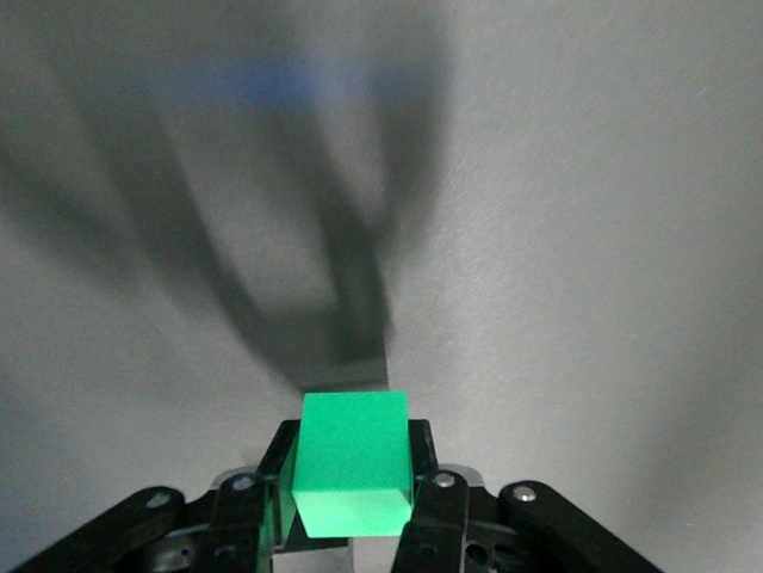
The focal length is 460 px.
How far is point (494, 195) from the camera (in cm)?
13.6
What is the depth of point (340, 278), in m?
0.15
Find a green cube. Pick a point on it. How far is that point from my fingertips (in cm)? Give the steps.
Where the fingertips would meet: pixel (356, 466), depth ≈ 16.4 cm
Green cube: pixel (353, 480), depth ≈ 13.0 cm
Forward = object depth − fingertip depth = 13.0 − 16.4 = -3.4 cm
Right of the fingertips ≈ 0.1 cm
Down from the fingertips ≈ -0.9 cm
Total distance = √(forward² + right² + down²) = √((-3.4)² + 0.1² + (-0.9)²) = 3.5 cm
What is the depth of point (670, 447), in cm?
23.1
